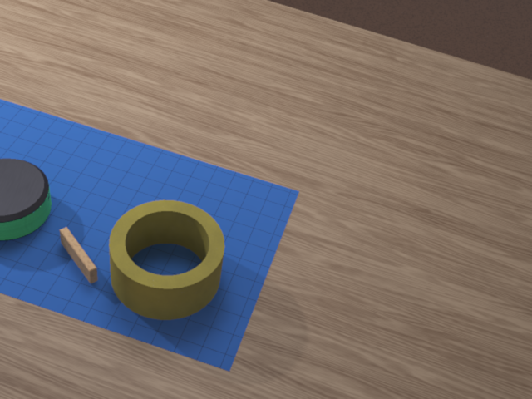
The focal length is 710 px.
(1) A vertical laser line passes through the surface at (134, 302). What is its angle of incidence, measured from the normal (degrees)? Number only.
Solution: 90
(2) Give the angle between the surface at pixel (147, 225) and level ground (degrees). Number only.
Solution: 90
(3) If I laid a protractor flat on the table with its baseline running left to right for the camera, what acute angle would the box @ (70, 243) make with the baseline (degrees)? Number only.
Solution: 52
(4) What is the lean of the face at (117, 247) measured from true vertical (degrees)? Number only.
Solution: 90
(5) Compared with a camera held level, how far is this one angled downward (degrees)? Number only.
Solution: 46
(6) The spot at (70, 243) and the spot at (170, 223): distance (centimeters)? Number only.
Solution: 10
